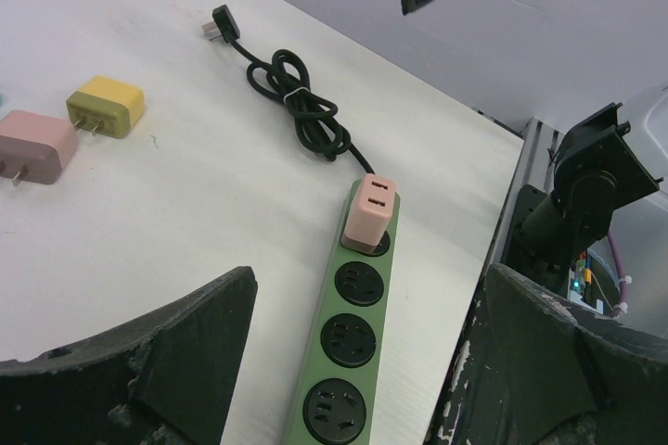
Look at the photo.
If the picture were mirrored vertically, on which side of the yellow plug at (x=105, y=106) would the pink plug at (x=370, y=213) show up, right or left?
right
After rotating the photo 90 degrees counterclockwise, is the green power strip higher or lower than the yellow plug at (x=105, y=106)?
higher
